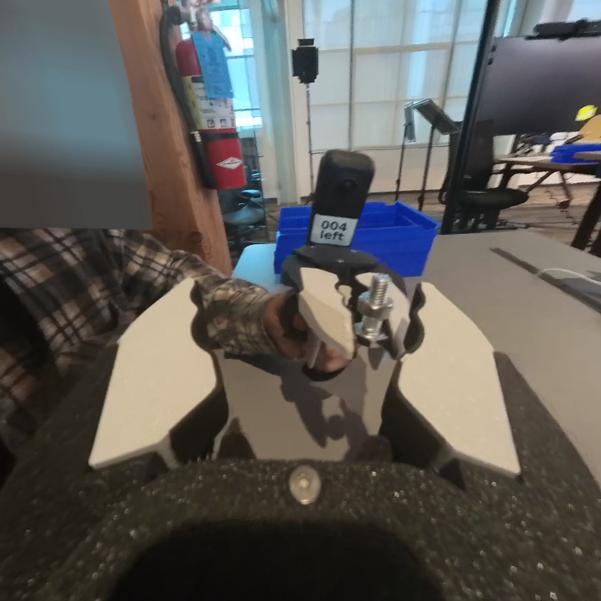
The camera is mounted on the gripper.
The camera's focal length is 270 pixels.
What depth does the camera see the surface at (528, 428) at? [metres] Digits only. 0.062
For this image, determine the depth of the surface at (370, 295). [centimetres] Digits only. 13.4
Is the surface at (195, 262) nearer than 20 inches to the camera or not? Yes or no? Yes
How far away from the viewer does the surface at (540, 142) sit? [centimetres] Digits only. 337.4
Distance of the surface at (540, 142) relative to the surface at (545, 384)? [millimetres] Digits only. 4704
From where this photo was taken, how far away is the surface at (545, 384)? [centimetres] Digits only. 28.6
